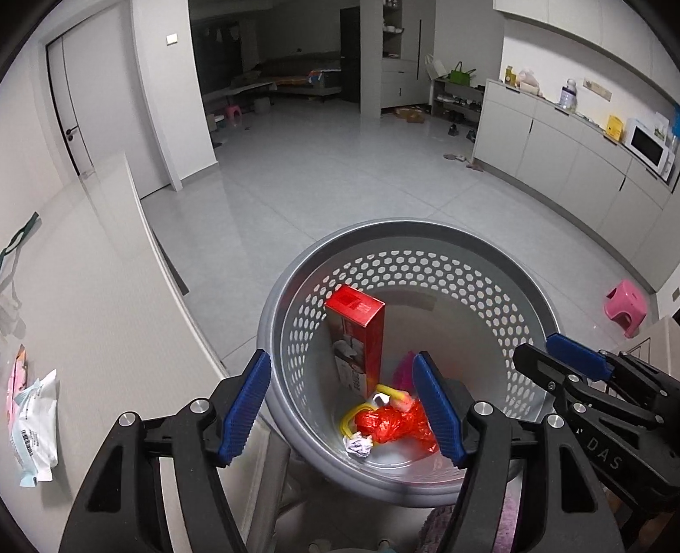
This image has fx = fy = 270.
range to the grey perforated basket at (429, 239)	28 centimeters
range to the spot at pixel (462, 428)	6 centimeters
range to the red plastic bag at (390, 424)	31 centimeters
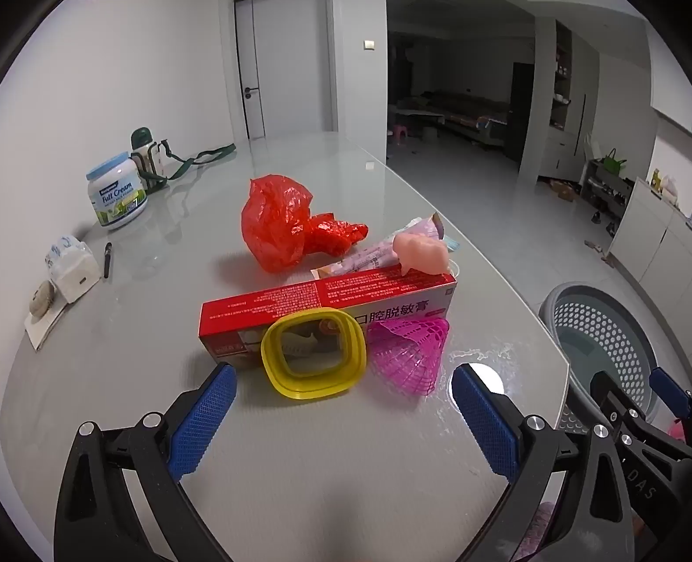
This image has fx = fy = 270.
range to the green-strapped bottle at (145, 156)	53 centimeters
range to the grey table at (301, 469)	15 centimeters
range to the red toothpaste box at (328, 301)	20 centimeters
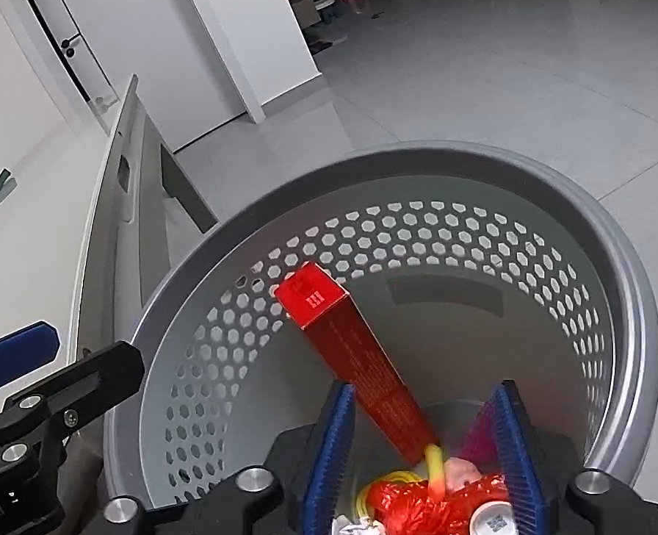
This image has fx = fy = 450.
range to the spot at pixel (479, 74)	184 centimeters
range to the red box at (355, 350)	29 centimeters
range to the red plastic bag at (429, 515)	29 centimeters
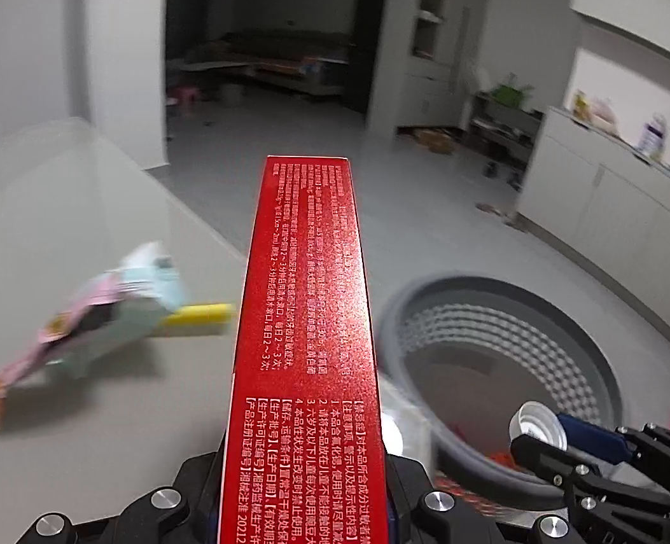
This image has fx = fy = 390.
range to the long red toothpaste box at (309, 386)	9 centimeters
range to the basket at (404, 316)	35 centimeters
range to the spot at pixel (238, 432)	8 centimeters
